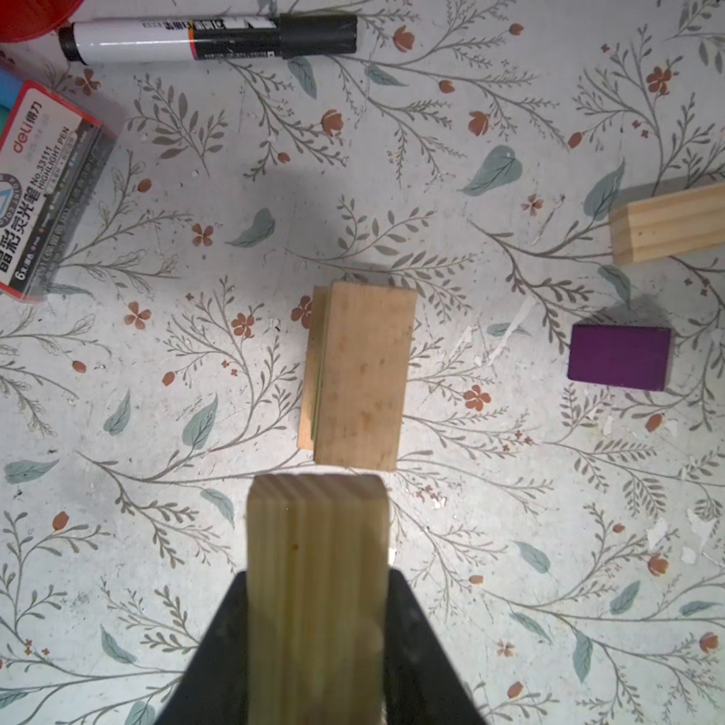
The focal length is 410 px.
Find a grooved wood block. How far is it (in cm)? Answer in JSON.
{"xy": [318, 519], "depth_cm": 8.3}
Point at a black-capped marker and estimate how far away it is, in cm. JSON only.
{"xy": [241, 36], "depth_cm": 19.8}
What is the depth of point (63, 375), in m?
0.227
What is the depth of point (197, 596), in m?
0.240
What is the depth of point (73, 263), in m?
0.222
